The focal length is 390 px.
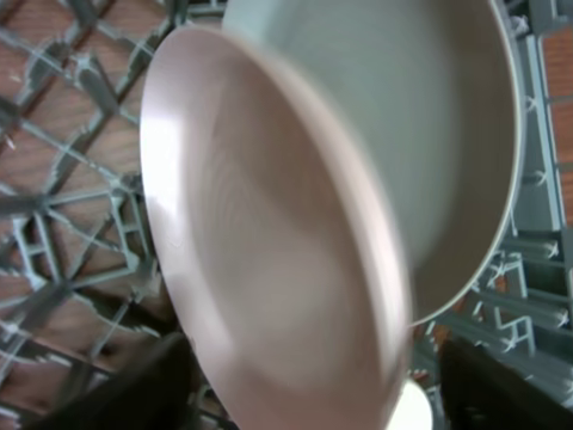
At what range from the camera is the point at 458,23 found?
0.121 meters

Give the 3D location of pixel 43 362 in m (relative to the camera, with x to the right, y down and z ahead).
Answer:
(-0.147, 0.089, 0.245)

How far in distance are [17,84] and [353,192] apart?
227 millimetres

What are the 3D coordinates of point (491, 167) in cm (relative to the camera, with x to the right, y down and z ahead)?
(6.6, -1.5, 11.9)

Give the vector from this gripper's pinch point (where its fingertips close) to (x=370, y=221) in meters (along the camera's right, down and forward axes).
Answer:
(0.015, -0.033, 0.006)

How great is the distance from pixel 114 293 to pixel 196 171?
11.4 centimetres

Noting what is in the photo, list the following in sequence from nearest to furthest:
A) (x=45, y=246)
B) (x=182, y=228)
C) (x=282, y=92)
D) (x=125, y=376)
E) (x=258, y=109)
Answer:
(x=125, y=376) → (x=282, y=92) → (x=258, y=109) → (x=182, y=228) → (x=45, y=246)

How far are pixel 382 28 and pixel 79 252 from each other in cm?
21.4

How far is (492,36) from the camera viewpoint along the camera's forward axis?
0.109 meters

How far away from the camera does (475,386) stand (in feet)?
0.235

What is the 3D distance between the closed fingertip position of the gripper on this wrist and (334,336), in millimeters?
50

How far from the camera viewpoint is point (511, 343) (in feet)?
1.135

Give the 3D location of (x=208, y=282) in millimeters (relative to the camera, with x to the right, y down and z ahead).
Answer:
(-42, 37, 215)

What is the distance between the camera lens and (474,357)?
7.5 cm

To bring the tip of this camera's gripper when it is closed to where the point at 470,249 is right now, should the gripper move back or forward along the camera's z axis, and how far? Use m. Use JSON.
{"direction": "forward", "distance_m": 0.034}

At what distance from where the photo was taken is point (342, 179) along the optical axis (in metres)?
0.104

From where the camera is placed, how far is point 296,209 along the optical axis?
0.147 m

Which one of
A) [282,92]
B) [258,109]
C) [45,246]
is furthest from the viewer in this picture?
[45,246]

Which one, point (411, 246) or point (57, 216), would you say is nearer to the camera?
point (411, 246)

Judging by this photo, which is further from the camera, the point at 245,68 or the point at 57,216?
the point at 57,216

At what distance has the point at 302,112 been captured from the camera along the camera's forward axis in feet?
0.366

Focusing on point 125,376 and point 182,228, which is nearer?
point 125,376

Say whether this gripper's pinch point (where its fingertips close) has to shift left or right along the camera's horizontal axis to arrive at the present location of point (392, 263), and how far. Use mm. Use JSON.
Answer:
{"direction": "right", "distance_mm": 21}

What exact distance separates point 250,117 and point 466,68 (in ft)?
0.259

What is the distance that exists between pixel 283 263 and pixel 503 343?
0.924 feet

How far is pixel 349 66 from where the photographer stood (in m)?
0.179
